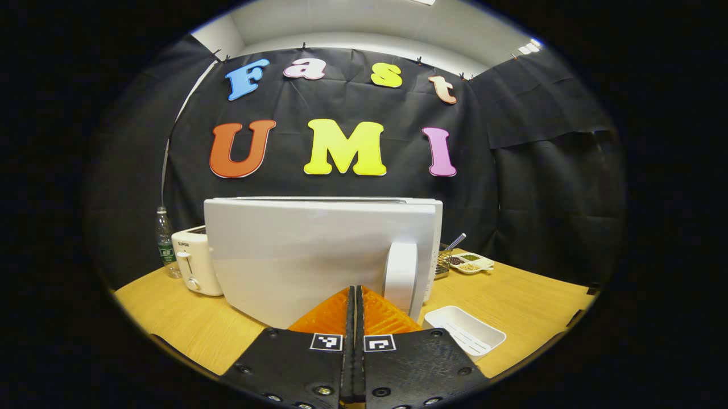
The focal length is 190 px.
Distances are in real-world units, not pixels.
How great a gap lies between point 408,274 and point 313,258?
0.087 metres

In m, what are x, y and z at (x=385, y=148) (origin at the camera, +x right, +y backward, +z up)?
(0.104, -0.747, 0.290)

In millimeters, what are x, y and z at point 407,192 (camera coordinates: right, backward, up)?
(193, -743, 72)

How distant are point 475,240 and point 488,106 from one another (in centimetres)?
98.0

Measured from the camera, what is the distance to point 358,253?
151 mm

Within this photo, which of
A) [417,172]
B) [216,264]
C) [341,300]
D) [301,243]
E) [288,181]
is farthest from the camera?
[417,172]

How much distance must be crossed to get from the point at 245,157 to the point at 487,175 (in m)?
1.200

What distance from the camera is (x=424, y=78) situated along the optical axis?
2.660ft

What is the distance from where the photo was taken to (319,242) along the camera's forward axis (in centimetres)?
15.7

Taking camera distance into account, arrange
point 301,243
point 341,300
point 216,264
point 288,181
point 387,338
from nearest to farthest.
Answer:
point 387,338, point 341,300, point 301,243, point 216,264, point 288,181

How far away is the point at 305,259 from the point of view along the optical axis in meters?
0.161

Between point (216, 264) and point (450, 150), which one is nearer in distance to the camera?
point (216, 264)

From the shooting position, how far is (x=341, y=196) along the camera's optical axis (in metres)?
0.706

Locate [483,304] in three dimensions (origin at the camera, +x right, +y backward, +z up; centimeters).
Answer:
(25.9, -26.8, -23.5)

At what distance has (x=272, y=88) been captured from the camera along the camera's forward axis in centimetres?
61.8

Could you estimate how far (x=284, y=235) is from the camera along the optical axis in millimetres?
164

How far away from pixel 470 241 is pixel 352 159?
73.1 cm

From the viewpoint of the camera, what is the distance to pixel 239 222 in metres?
0.177

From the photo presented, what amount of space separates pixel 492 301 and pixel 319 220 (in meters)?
0.413

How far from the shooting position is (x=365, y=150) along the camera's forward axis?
2.395ft

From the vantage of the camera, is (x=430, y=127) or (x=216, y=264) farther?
(x=430, y=127)

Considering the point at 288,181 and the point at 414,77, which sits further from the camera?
the point at 414,77

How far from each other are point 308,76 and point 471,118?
975mm
